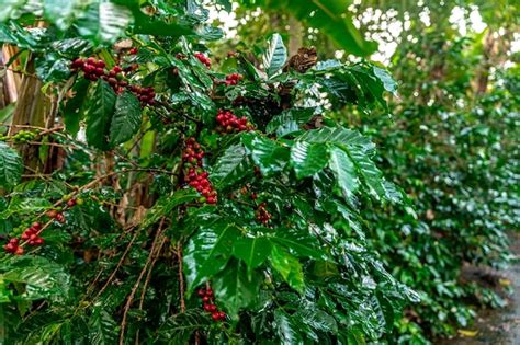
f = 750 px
End to end, the cluster of red coffee berries at x=113, y=77 spans about 14 centimetres.
The green leaf at x=208, y=252 measures 5 centimetres across.
The z-distance from the camera to the green leaf at x=208, y=252 is 95 centimetres.
